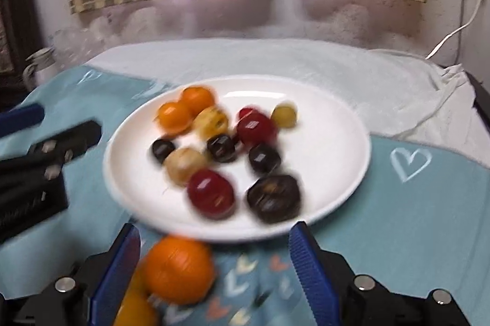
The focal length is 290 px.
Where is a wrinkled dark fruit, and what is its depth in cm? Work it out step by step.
Pixel: (272, 198)
Opposite edges: (249, 205), (300, 192)
Apparent size = √((300 − 249)² + (205 − 192)²) = 53 px
Actual size ≈ 3.9 cm
Depth = focal length × actual size / apparent size = 290 × 3.9 / 53 = 21.3 cm
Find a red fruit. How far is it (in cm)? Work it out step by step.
Pixel: (211, 192)
Opposite edges: (192, 175), (230, 213)
Apparent size = √((230 − 192)² + (213 − 175)²) = 54 px
Actual size ≈ 4.0 cm
Depth = focal length × actual size / apparent size = 290 × 4.0 / 54 = 21.5 cm
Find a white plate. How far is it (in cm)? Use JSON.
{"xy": [326, 150], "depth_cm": 26.4}
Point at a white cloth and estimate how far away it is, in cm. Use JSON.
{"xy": [409, 98], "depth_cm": 33.0}
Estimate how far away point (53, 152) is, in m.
0.126
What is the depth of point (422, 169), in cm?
21.2
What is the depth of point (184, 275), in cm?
15.5
